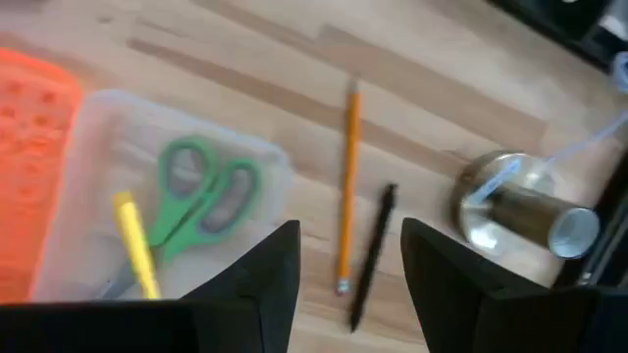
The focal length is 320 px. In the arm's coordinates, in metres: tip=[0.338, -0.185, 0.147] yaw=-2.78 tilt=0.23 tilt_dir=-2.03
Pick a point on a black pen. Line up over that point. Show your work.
Black pen: at (373, 256)
Spot straight below the gripper: (301, 162)
Error right in the picture: about 0.064 m
Error up in the picture: about -0.086 m
Picture right, in the arm's axes = (cos(yaw), sin(yaw)) = (cos(-2.78), sin(-2.78)) = (-0.935, -0.354)
Picture up, in the arm's axes = (-sin(yaw), cos(yaw)) = (0.354, -0.935)
Move = error right * picture right + error up * picture up = 0.064 * (-0.935, -0.354) + (-0.086) * (0.354, -0.935) = (-0.090, 0.058) m
Target = tip + move = (0.338, -0.185) + (-0.090, 0.058) = (0.248, -0.127) m
Length of the move = sqrt((-0.090)^2 + 0.058^2) = 0.107 m
Lined up before moving (within 0.02 m)? 0.107 >= 0.02, so no
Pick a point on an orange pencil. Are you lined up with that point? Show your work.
Orange pencil: at (349, 186)
Spot straight below the gripper: (301, 162)
Error right in the picture: about 0.040 m
Error up in the picture: about -0.022 m
Picture right, in the arm's axes = (cos(yaw), sin(yaw)) = (cos(-2.78), sin(-2.78)) = (-0.935, -0.354)
Picture up, in the arm's axes = (-sin(yaw), cos(yaw)) = (0.354, -0.935)
Move = error right * picture right + error up * picture up = 0.040 * (-0.935, -0.354) + (-0.022) * (0.354, -0.935) = (-0.045, 0.006) m
Target = tip + move = (0.338, -0.185) + (-0.045, 0.006) = (0.293, -0.179) m
Length of the move = sqrt((-0.045)^2 + 0.006^2) = 0.045 m
Lined up (within 0.02 m)? 0.045 >= 0.02, so no
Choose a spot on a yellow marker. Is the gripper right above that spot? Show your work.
Yellow marker: at (135, 246)
Spot straight below the gripper: (301, 162)
Error right in the picture: about -0.122 m
Error up in the picture: about -0.057 m
Picture right, in the arm's axes = (cos(yaw), sin(yaw)) = (cos(-2.78), sin(-2.78)) = (-0.935, -0.354)
Picture up, in the arm's axes = (-sin(yaw), cos(yaw)) = (0.354, -0.935)
Move = error right * picture right + error up * picture up = -0.122 * (-0.935, -0.354) + (-0.057) * (0.354, -0.935) = (0.094, 0.096) m
Target = tip + move = (0.338, -0.185) + (0.094, 0.096) = (0.432, -0.089) m
Length of the move = sqrt(0.094^2 + 0.096^2) = 0.134 m
Lined up (within 0.02 m)? 0.134 >= 0.02, so no
